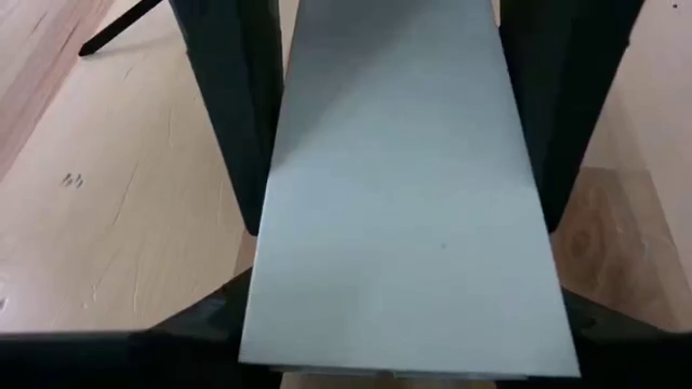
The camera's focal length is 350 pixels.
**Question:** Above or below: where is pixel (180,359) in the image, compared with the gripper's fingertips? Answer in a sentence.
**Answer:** Pixel (180,359) appears below the gripper's fingertips in the image.

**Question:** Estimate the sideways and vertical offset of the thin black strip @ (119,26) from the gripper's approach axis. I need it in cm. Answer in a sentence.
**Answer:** In the end effector's frame, pointing the fingers straight at the thin black strip @ (119,26) calls for a shift of 10.9 cm left and 7.4 cm up.

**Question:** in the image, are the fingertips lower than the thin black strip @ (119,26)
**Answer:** Yes.

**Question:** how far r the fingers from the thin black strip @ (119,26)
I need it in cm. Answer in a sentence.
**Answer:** Distance from the claw tips to the thin black strip @ (119,26) is estimated at 14.8 cm.

